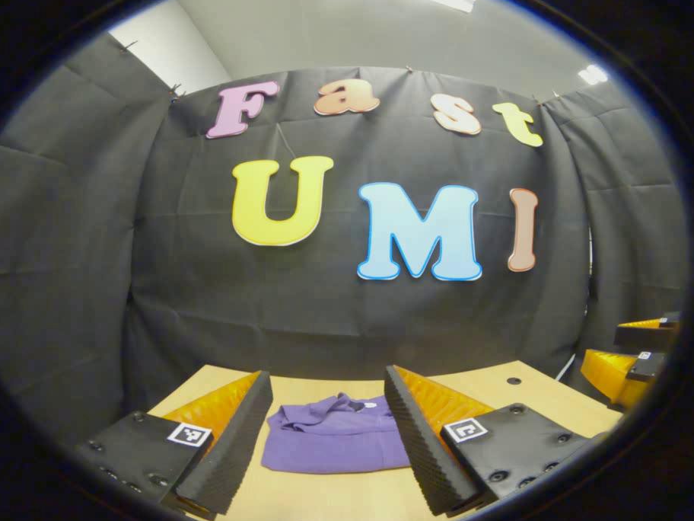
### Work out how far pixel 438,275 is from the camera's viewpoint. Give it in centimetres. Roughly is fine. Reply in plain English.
73 centimeters from the camera.

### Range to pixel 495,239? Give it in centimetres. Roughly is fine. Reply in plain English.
Pixel 495,239 sits about 74 centimeters away.

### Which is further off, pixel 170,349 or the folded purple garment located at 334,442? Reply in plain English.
That would be pixel 170,349.

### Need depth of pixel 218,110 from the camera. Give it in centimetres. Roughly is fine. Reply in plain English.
It's 82 centimeters away.

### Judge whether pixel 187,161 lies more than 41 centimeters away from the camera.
yep

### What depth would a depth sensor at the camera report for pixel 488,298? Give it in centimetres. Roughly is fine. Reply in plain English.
I'd estimate 74 centimeters.

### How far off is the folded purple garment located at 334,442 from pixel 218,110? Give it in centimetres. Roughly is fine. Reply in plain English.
approx 145 centimeters

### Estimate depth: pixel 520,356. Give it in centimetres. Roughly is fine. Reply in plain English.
75 centimeters.

